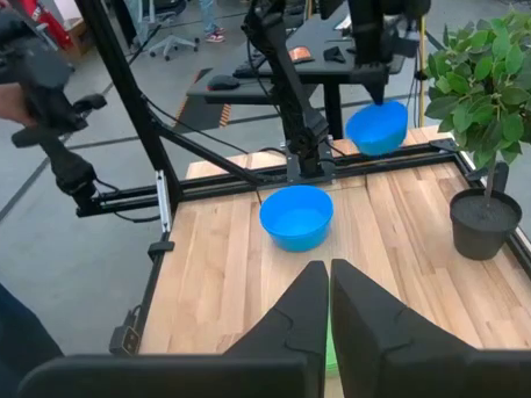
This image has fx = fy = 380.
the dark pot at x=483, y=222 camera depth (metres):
0.679
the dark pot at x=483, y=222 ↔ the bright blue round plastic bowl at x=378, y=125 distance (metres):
0.265
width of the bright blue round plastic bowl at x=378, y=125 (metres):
0.115
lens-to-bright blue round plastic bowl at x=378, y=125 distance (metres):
0.739
